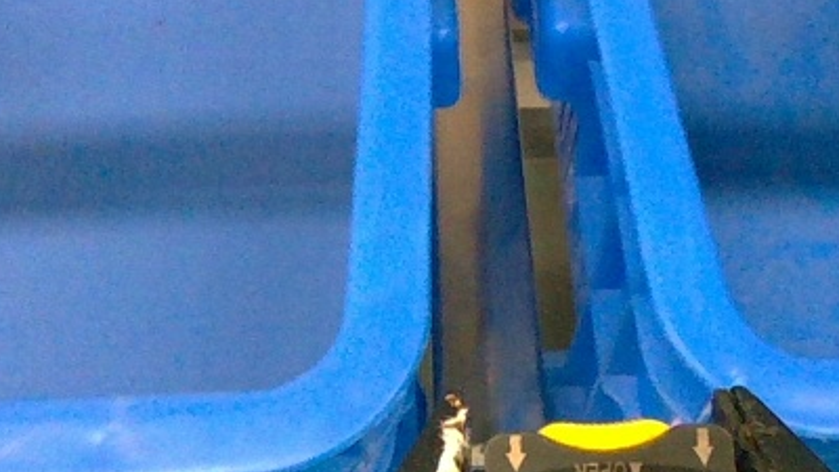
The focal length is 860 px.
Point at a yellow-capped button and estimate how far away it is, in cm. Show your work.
Location: (626, 435)
Edge pixels: (546, 437), (661, 434)
Apparent size = sqrt((661 - 546)^2 + (437 - 434)^2) = 115 px
Actual size ≈ 1.2 cm
Depth = focal length * actual size / apparent size = 860 * 1.2 / 115 = 9.0 cm
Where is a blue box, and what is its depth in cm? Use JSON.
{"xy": [147, 22], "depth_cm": 39.6}
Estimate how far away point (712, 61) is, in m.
0.412
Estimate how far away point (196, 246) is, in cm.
34.0
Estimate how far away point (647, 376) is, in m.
0.168
